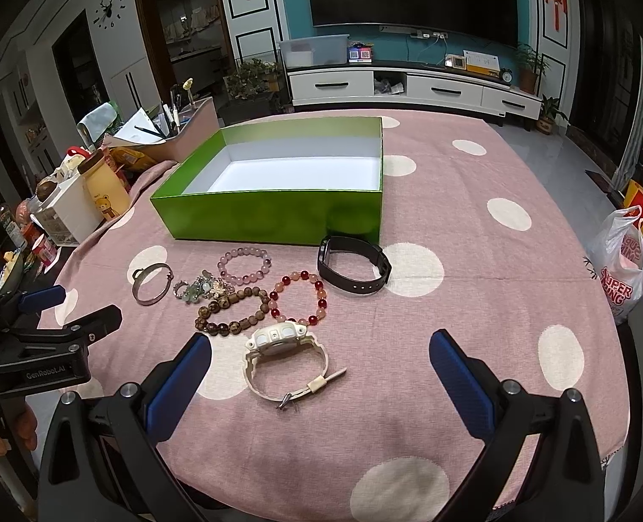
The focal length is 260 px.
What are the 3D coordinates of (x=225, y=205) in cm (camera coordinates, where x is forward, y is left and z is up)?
(25.6, 10.0, 5.8)

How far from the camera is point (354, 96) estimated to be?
1598mm

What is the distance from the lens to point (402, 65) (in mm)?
1385

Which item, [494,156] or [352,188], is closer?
[352,188]

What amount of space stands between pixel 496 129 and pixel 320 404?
2166mm

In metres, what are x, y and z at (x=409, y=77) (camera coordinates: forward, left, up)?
(1.411, -0.614, 1.277)

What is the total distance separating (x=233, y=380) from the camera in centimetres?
19.5

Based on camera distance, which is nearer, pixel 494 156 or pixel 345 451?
pixel 345 451

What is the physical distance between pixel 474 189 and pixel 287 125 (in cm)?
30.3

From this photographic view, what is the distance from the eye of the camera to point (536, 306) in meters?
0.196

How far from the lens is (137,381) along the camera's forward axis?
19.3 centimetres

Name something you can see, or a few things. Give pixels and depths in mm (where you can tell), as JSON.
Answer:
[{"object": "brown bead bracelet", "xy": [235, 310]}, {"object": "empty green box", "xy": [275, 217], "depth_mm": 258}, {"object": "silver bangle", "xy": [151, 283]}, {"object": "pink bead bracelet", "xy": [245, 265]}, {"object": "cream watch", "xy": [285, 361], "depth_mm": 204}, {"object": "plastic bag", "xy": [622, 263]}]

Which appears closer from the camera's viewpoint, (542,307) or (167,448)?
(167,448)

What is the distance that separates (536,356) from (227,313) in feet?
0.982

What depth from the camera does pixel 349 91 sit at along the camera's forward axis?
157.1 centimetres

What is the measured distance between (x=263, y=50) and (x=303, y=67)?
0.487 metres

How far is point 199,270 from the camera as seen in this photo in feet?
0.921

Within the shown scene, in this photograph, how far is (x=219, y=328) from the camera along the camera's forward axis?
22.0cm
